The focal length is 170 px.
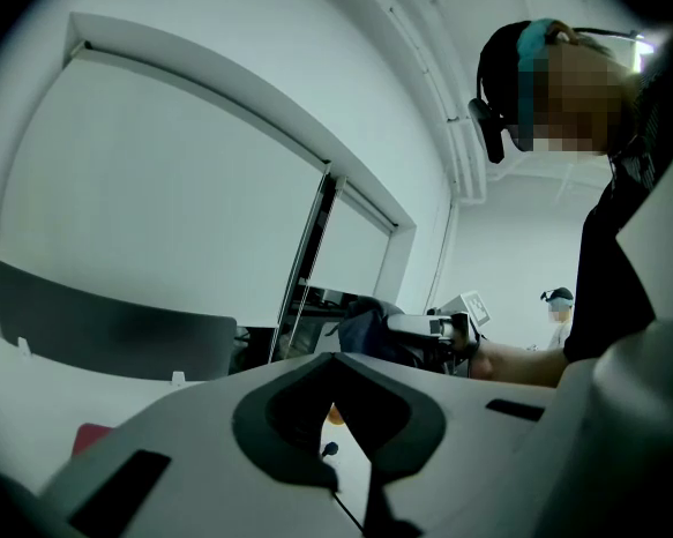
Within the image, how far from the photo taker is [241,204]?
1.856 ft

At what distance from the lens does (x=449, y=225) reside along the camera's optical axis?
209.8cm

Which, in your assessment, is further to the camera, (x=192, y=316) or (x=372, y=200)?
(x=372, y=200)

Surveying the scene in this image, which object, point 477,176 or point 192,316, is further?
point 477,176

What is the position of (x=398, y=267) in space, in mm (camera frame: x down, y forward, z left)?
(-14, 1316, -484)

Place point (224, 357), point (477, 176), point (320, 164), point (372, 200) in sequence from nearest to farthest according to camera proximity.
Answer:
point (224, 357), point (320, 164), point (372, 200), point (477, 176)

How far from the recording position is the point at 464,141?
1.253m

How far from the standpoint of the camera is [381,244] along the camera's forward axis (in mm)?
1341

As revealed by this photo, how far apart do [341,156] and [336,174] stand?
0.550ft

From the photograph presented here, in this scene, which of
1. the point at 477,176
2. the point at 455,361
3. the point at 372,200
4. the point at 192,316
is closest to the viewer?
the point at 455,361

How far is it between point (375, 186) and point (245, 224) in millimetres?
711

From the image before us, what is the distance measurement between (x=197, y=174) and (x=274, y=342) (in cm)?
77.7

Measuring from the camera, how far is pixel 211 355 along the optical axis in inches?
16.48

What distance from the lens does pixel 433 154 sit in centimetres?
141.7

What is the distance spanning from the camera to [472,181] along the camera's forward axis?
1.748 meters

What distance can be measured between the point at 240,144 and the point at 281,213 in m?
0.306

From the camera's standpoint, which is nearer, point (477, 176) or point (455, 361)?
point (455, 361)

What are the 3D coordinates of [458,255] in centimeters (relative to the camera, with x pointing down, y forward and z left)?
(-18.4, 213.0, -168.2)

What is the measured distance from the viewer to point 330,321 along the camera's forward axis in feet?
4.072

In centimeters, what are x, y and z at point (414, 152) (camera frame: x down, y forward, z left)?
(-87.6, 111.9, -59.7)

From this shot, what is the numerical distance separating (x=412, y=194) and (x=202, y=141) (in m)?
1.254

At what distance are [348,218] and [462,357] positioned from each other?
0.936 m

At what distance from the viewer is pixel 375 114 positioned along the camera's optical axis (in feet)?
2.450
